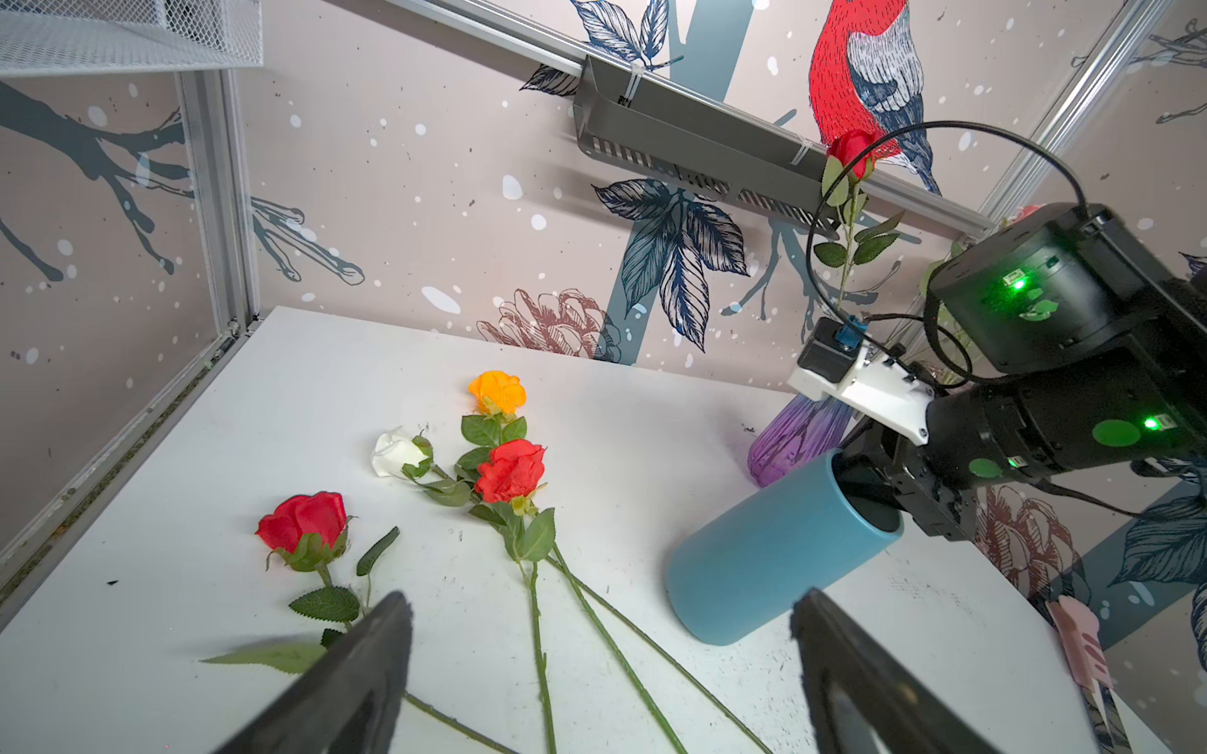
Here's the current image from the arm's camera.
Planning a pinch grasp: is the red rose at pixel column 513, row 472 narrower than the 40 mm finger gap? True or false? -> False
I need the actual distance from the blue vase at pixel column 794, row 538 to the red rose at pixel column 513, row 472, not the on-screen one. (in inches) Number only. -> 10.3
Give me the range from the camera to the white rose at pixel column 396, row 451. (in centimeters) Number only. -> 44.3
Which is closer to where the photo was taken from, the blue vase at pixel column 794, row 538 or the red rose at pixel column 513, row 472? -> blue vase
